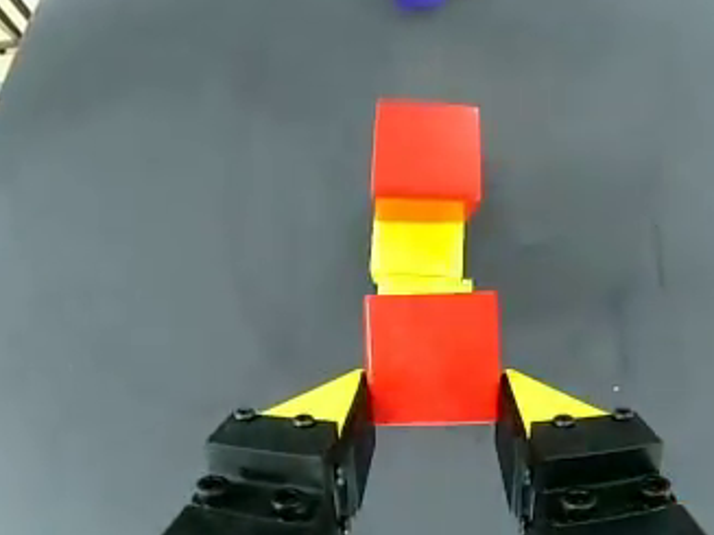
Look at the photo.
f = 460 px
### Along the viewing direction, how far away is the small red cube at (431, 357)?
0.107 m

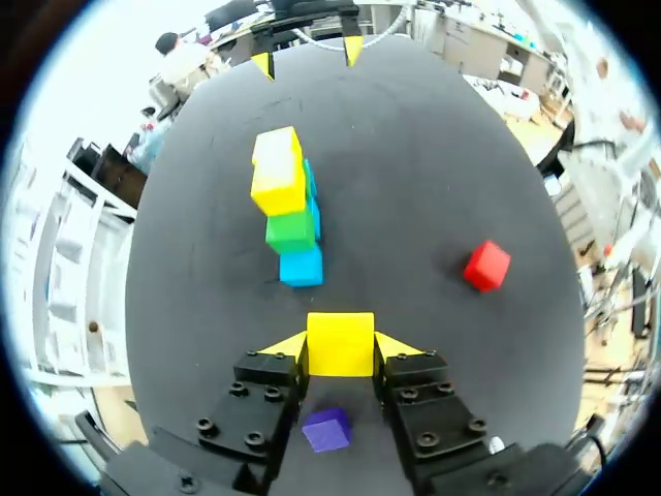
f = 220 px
### Along the viewing direction, how far away is the blue cubes at (301, 267)?
0.171 m

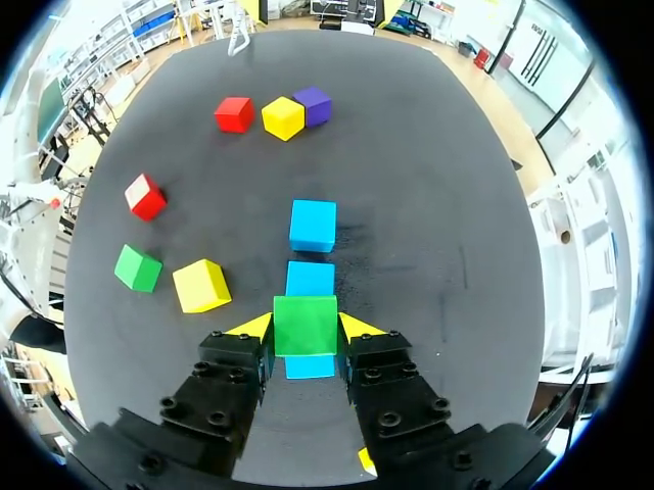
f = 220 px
### Along the viewing direction, how far away is the green cube at (305, 325)?
0.095 m

